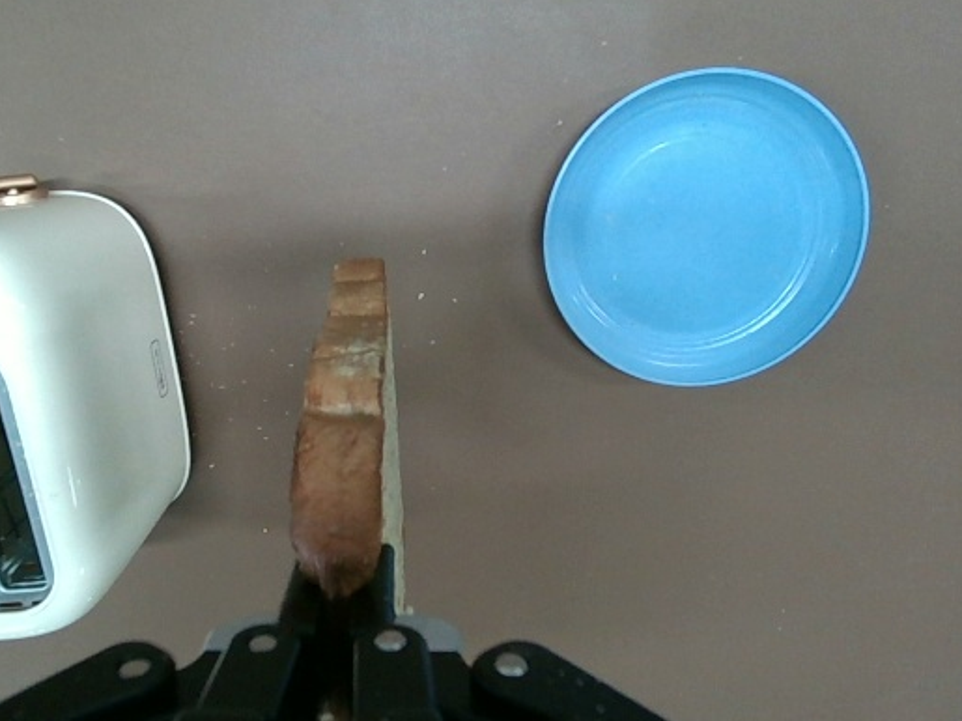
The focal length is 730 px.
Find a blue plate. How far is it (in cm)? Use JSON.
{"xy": [708, 213], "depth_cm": 46.1}
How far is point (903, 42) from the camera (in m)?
0.436
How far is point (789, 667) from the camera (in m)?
0.552
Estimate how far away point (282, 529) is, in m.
0.542
